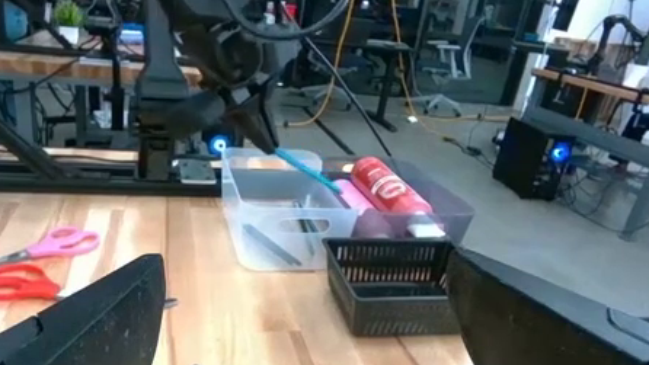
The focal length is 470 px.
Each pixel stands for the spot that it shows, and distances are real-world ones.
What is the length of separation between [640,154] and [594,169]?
45.1 centimetres

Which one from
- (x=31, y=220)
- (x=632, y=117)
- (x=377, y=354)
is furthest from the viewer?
(x=632, y=117)

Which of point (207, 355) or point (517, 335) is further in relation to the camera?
point (207, 355)

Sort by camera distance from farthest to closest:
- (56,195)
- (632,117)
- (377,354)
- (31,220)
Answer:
1. (632,117)
2. (56,195)
3. (31,220)
4. (377,354)

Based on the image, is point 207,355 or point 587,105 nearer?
point 207,355

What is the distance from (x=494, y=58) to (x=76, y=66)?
15.561 ft

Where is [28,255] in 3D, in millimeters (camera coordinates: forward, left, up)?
(463, 310, -76)

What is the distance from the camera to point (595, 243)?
3.08m

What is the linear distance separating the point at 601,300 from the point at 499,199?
1225 mm

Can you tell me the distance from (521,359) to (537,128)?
379.0cm

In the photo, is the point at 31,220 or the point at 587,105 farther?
the point at 587,105

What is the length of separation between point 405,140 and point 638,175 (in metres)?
1.90

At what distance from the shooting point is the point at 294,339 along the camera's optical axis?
1.404 ft

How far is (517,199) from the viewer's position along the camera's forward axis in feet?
11.87

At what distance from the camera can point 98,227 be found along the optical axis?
548 mm

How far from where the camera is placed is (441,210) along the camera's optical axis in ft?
1.96

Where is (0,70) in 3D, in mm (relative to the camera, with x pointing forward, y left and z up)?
(1461, 1068, 372)

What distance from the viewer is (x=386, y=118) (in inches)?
206.61

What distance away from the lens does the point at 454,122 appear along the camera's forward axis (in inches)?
215.75

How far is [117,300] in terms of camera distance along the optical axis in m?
0.08

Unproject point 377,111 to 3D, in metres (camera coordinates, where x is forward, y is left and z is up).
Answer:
(5.201, -0.552, 0.761)

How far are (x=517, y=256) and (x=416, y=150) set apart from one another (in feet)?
6.21

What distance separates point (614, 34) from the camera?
3.89m
